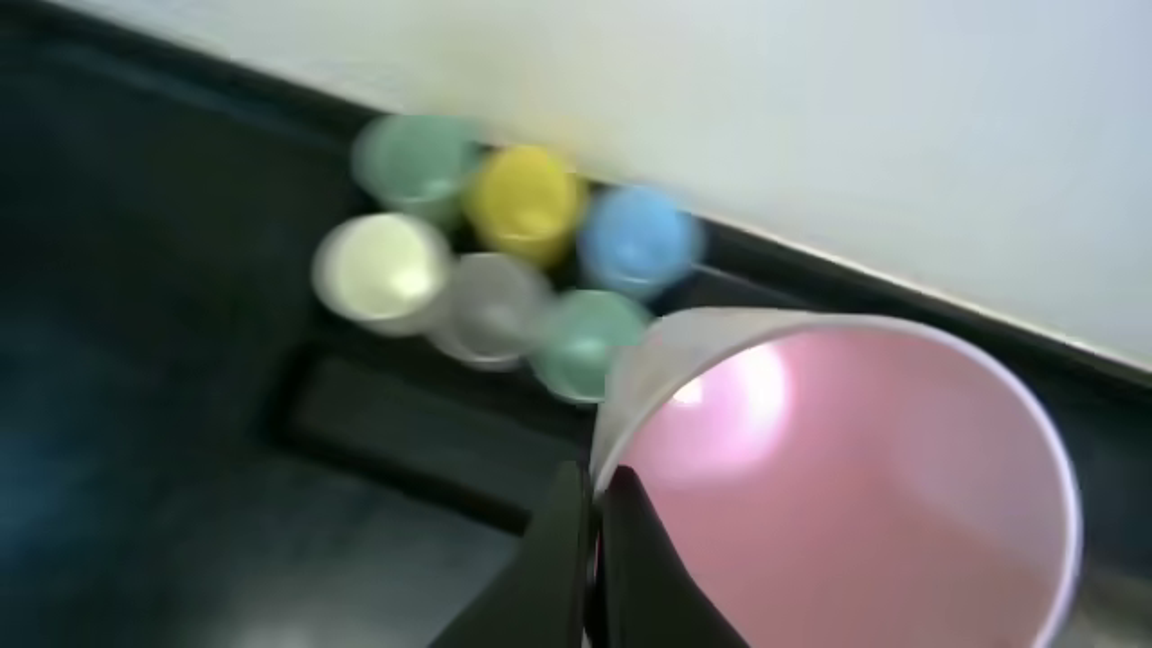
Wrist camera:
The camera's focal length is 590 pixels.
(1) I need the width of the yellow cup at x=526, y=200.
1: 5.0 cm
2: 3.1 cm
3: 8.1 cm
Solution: 3
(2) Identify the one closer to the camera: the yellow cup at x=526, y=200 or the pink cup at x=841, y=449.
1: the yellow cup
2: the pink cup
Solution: 2
